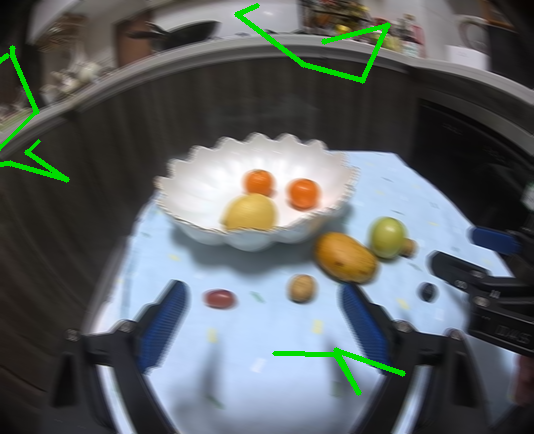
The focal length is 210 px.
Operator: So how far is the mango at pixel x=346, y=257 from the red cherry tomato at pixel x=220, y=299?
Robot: about 13.0 centimetres
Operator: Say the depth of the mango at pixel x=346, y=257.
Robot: about 19.8 centimetres
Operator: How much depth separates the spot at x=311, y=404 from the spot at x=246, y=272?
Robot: about 11.6 centimetres
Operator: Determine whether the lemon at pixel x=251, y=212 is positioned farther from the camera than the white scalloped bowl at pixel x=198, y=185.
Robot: no
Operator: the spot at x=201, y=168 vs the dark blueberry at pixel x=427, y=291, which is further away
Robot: the spot at x=201, y=168
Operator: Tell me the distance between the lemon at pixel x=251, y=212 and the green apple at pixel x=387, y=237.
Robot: about 15.4 centimetres
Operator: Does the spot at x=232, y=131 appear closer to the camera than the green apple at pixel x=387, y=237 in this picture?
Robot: no
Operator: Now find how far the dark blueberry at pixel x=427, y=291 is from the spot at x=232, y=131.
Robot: about 69.3 centimetres
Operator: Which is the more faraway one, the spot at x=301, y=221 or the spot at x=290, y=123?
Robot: the spot at x=290, y=123
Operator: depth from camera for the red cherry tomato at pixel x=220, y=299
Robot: about 18.8 centimetres
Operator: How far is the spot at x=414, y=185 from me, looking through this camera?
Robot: about 34.7 centimetres
